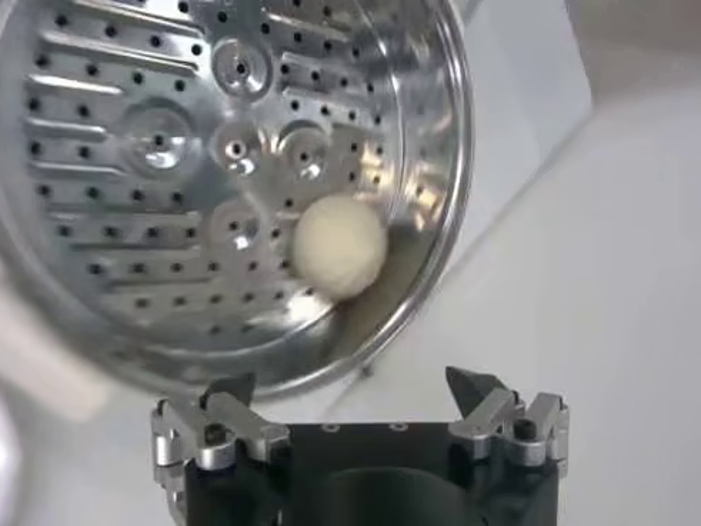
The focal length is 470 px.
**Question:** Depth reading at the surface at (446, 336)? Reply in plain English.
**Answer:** 0.586 m or so.

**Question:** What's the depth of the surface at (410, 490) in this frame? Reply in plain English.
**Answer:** It's about 0.132 m away.

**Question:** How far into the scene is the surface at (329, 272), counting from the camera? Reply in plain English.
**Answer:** Estimated at 0.344 m.

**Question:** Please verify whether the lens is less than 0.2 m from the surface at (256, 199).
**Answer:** no

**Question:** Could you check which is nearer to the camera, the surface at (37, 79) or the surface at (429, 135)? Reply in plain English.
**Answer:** Pretty sure it's the surface at (37, 79).

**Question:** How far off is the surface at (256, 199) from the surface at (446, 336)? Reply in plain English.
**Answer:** ~0.343 m

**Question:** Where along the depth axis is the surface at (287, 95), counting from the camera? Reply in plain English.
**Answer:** Somewhere near 0.332 m.

